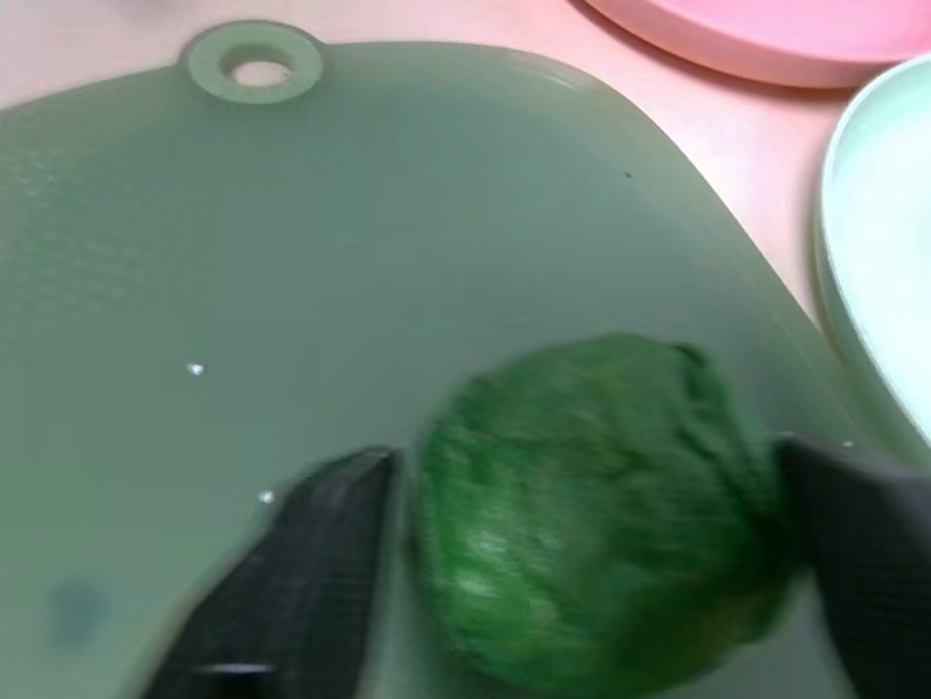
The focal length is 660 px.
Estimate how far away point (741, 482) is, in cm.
9.3
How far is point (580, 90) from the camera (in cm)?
20.2
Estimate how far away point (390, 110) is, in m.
0.183
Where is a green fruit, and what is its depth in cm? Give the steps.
Pixel: (598, 514)
Endpoints: (549, 347), (643, 696)
Span in the image = sqrt((643 - 549)^2 + (696 - 347)^2) = 361 px
True span: about 5.4 cm
Depth = focal length * true span / span in the image = 660 * 5.4 / 361 = 9.9 cm
